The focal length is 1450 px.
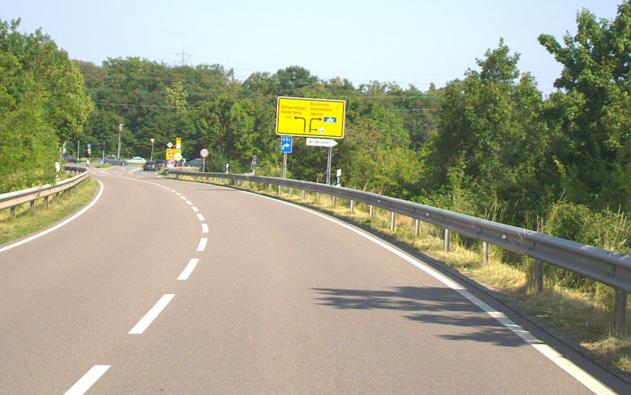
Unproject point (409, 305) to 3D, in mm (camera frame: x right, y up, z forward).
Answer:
(996, -1136, 15357)

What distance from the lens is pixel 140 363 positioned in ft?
36.0

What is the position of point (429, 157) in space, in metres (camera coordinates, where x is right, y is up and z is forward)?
(4.79, 1.68, 61.37)

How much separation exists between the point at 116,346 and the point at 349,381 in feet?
8.19

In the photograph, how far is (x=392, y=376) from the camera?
1034 cm

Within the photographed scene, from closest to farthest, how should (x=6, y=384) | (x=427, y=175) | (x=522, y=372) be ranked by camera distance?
(x=6, y=384) < (x=522, y=372) < (x=427, y=175)

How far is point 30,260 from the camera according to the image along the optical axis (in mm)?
21435

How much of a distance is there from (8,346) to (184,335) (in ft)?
5.10

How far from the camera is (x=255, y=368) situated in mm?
10692

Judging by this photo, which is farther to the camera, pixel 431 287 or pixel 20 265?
pixel 20 265

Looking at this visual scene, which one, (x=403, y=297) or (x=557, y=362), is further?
(x=403, y=297)

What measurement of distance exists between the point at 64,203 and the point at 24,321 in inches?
1052

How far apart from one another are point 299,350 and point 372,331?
129cm

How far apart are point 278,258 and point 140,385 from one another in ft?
40.9

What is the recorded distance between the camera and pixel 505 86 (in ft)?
155

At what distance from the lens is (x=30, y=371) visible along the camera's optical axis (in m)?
10.5

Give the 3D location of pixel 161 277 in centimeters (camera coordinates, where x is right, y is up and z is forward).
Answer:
(-195, -101, 1843)

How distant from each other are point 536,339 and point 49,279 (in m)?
7.69

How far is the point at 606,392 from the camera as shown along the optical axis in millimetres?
9681

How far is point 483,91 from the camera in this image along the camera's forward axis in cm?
4791

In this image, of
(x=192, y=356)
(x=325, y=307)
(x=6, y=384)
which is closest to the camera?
(x=6, y=384)

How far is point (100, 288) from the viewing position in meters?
17.0

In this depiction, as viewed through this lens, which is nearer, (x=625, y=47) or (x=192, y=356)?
(x=192, y=356)
